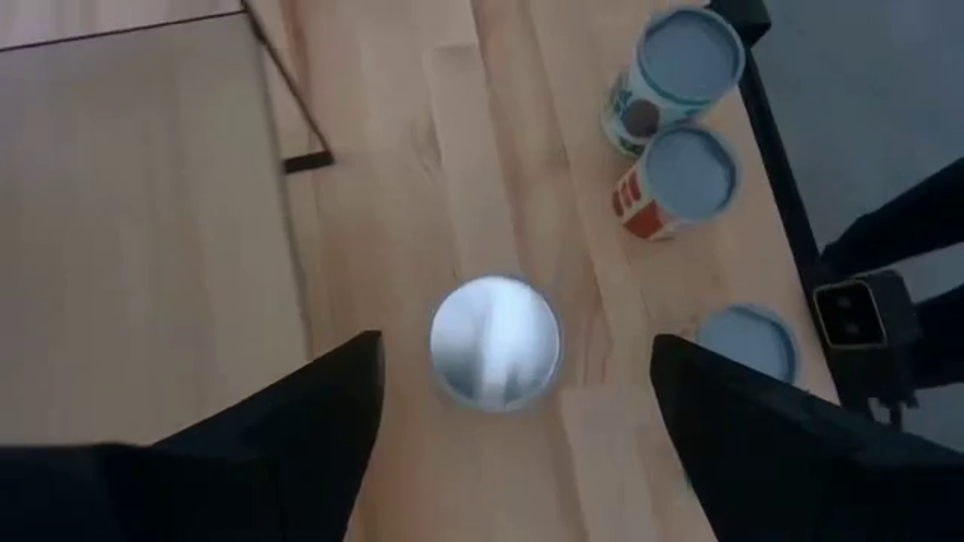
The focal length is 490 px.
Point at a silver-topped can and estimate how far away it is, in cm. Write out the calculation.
Location: (494, 341)
Opposite edges: (495, 276), (495, 411)
Size in the image = 411 - 276 = 135 px
Real size ~ 6.6 cm
Depth = focal length * real size / size in the image = 490 * 6.6 / 135 = 24.0 cm
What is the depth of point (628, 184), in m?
0.323
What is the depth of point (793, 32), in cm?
135.3
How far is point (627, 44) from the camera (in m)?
0.382
